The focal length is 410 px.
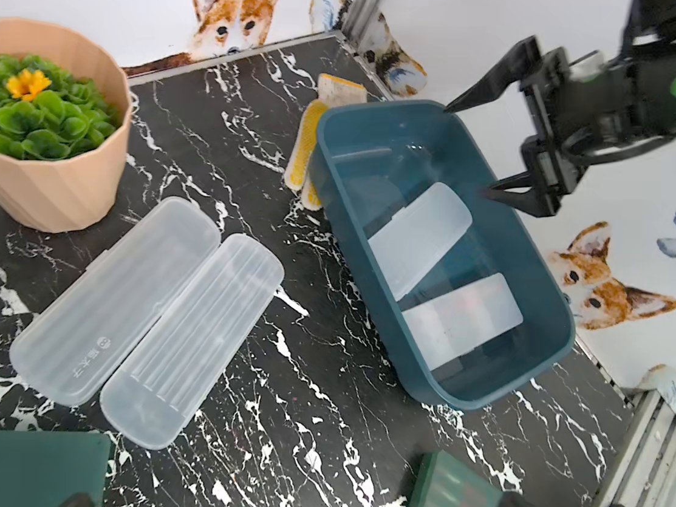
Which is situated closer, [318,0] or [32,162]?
[32,162]

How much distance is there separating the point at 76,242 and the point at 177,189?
0.12 m

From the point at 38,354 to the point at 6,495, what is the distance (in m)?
0.10

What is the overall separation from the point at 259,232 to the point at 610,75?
0.34 metres

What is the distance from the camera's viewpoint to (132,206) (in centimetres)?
41.8

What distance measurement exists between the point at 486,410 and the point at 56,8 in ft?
2.04

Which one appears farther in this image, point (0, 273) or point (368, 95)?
point (368, 95)

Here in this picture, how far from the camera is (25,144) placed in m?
0.27

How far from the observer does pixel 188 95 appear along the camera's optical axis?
51.5 cm

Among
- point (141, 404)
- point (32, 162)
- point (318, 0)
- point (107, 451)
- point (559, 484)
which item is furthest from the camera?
point (318, 0)

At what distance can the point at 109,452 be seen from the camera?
0.31m

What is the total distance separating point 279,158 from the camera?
533 millimetres

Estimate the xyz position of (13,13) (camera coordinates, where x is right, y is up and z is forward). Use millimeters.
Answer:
(-315, 216, 379)

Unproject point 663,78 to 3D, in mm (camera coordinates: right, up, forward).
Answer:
(210, 105, 298)

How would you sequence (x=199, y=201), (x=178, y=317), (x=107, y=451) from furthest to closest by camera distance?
(x=199, y=201), (x=178, y=317), (x=107, y=451)

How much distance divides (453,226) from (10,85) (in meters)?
0.49

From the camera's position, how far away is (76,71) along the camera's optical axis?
1.125 ft

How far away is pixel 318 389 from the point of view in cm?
41.7

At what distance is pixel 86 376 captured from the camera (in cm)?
31.4

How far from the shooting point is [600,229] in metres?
0.62

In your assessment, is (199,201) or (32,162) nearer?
(32,162)

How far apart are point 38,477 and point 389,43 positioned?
0.75 m

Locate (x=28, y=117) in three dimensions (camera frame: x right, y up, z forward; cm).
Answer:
(-22.7, 9.2, 28.2)
